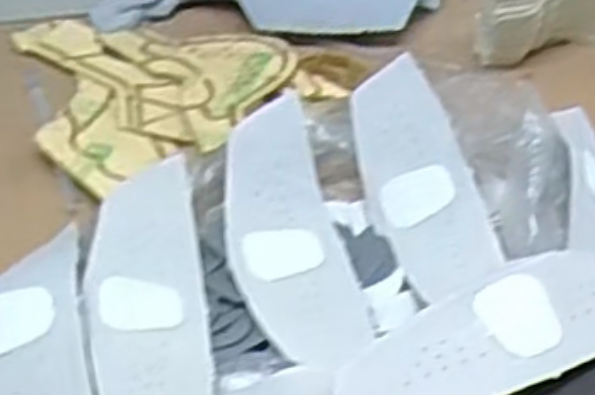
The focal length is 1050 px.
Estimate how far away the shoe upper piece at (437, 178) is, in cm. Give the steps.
Edges: (370, 77), (458, 290)
True size ≈ 12.0 cm
Size in the image = √((458 - 370)² + (290 - 77)²) = 230 px
Depth = focal length × true size / size in the image = 1050 × 12.0 / 230 = 54.8 cm
